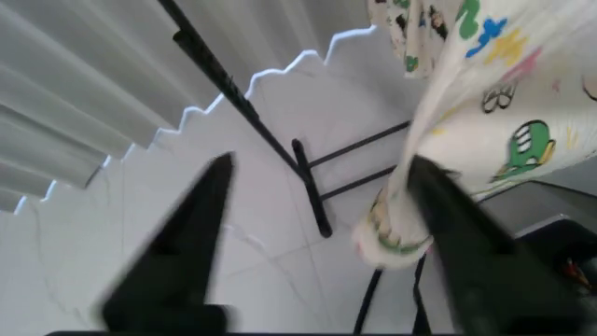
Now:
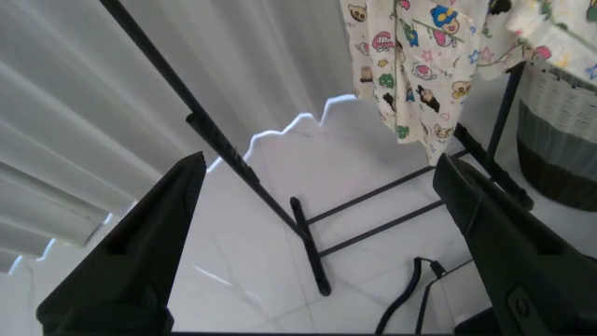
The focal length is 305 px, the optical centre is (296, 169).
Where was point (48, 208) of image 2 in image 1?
[43, 149]
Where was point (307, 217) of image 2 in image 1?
[309, 160]
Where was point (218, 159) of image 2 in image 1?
[219, 97]
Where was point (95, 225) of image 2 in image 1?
[94, 167]
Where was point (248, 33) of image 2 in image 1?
out of view
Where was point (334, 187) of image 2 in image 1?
[338, 129]
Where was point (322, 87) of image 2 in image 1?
[328, 20]
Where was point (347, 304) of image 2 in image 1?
[347, 245]
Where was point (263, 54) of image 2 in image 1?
out of view
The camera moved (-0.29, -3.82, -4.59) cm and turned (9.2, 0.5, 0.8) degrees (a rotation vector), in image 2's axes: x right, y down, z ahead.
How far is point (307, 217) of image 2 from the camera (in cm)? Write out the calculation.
Match in image 1: (309, 160)
Lens distortion: small
Corrected for the turn = (309, 160) rotated by (-9.2, -0.5, -0.8) degrees = (307, 209)
Shift in y = 209 − 217 = -8 px, too small to triangulate
Estimated depth ≈ 123.3 cm
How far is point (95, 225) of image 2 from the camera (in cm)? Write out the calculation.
Match in image 1: (94, 167)
Lens distortion: small
Corrected for the turn = (94, 167) rotated by (-9.2, -0.5, -0.8) degrees = (88, 219)
Shift in x = 88 − 95 = -7 px, too small to triangulate
Estimated depth ≈ 154.5 cm
